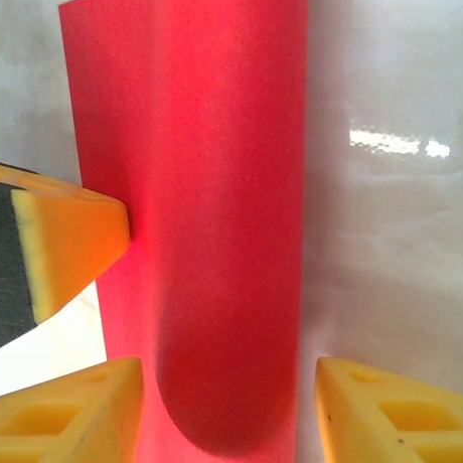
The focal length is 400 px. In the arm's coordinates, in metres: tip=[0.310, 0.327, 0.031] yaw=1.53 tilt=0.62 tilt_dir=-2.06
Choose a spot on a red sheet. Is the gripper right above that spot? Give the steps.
Red sheet: at (188, 67)
Spot straight below the gripper: (230, 375)
Offset right in the picture ≈ -0.009 m
Offset up in the picture ≈ 0.069 m
Picture right, in the arm's axes = (cos(yaw), sin(yaw)) = (cos(1.53), sin(1.53)) = (0.041, 0.999)
Picture up, in the arm's axes = (-sin(yaw), cos(yaw)) = (-0.999, 0.041)
Move = offset right × picture right + offset up × picture up = -0.009 × (0.041, 0.999) + 0.069 × (-0.999, 0.041) = (-0.069, -0.006) m
Target = tip + move = (0.310, 0.327) + (-0.069, -0.006) = (0.241, 0.321) m
Distance to move = √((-0.069)² + (-0.006)²) = 0.069 m
Lined up (within 0.02 m)? 0.069 ≥ 0.02, so no
